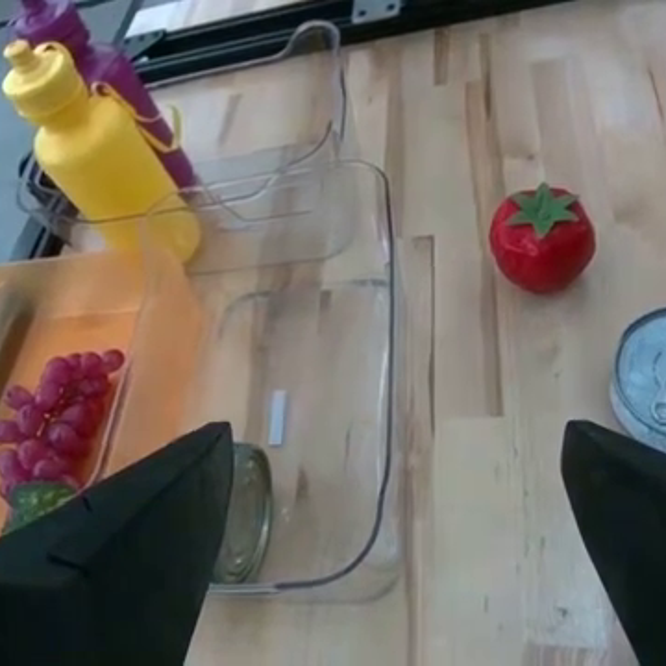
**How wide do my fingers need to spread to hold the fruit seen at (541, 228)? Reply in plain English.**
Somewhere near 0.061 m.

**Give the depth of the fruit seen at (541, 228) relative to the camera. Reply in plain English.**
The depth is 0.368 m.

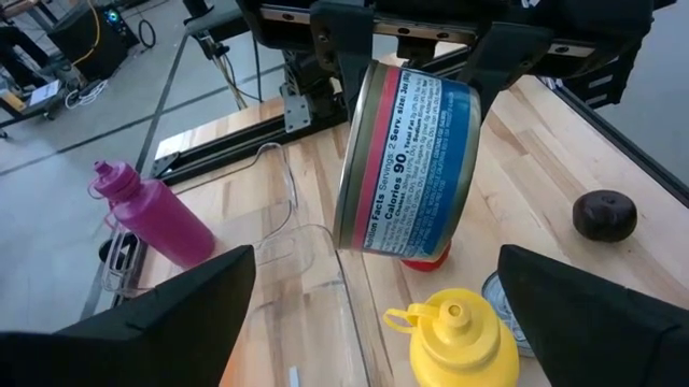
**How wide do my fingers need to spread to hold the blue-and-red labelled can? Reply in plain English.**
Somewhere near 0.044 m.

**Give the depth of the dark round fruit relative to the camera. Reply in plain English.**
The depth is 0.356 m.

